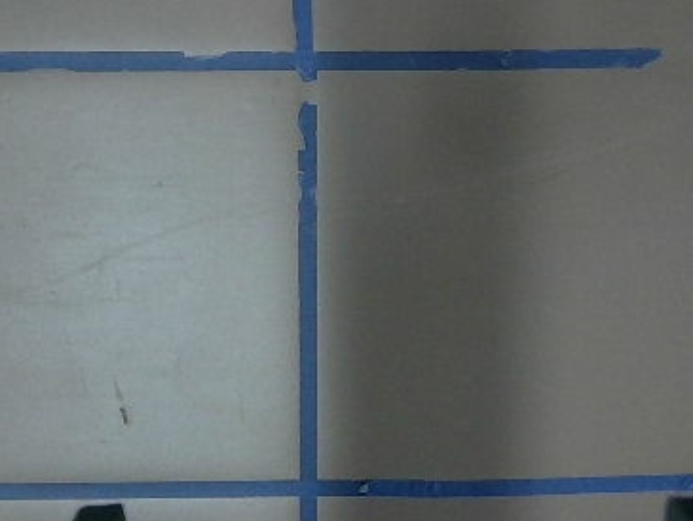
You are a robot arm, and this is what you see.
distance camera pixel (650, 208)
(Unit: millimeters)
As far as I can tell, pixel (650, 208) is 475 millimeters from the camera.
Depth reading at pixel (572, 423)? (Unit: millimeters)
As far as I can tell, pixel (572, 423) is 502 millimeters from the camera.
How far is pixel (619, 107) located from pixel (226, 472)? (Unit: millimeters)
The direct distance between pixel (619, 107) and pixel (226, 472) works out to 292 millimeters.
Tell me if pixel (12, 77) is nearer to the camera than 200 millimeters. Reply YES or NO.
NO
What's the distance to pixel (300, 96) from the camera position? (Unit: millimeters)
From the lens, pixel (300, 96) is about 454 millimeters away.
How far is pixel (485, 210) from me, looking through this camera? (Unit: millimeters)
The scene depth at pixel (485, 210) is 472 millimeters.
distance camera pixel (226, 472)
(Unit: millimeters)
In this image, the depth of pixel (226, 472) is roughly 501 millimeters.
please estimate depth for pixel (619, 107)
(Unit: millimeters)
Pixel (619, 107) lies at roughly 462 millimeters from the camera.
